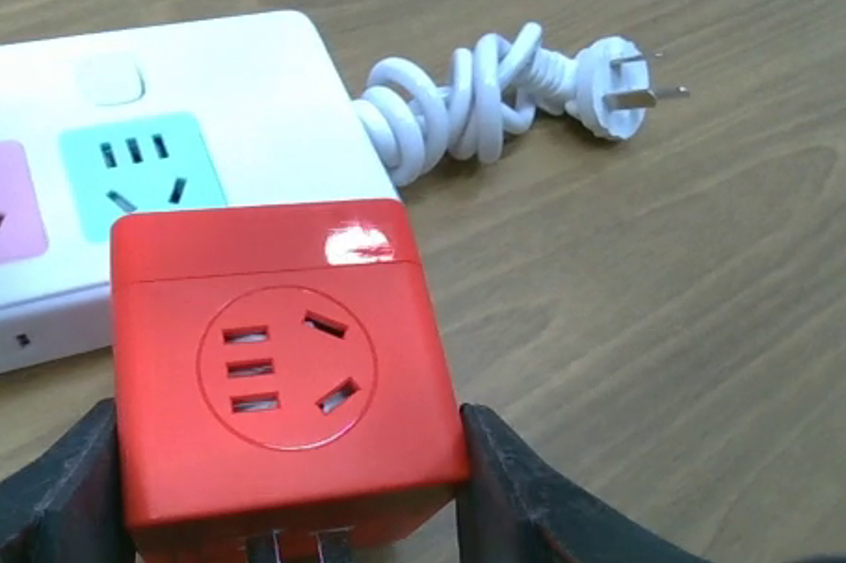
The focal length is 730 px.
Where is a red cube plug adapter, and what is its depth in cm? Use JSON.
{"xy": [289, 422], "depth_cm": 12.5}
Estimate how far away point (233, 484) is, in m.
0.119
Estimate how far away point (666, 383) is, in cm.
21.3
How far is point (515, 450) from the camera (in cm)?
11.7
